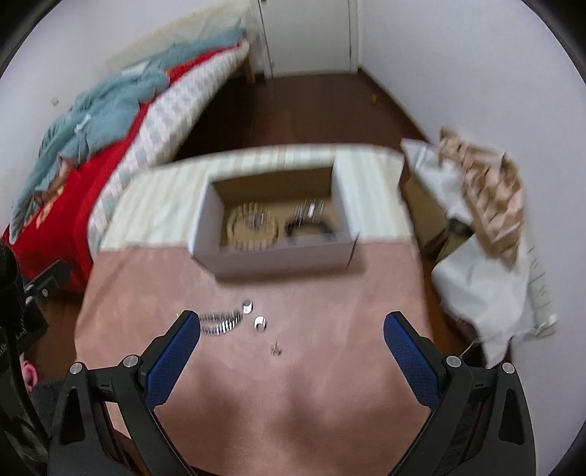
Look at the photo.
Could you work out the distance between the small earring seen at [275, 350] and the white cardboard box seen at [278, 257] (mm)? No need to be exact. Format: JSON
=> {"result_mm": 107}
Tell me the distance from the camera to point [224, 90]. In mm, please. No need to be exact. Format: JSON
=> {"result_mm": 1729}
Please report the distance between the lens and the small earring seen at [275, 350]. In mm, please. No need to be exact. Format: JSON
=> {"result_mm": 242}
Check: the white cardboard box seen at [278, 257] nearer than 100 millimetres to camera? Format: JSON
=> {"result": false}
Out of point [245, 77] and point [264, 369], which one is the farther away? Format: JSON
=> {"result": "point [245, 77]"}
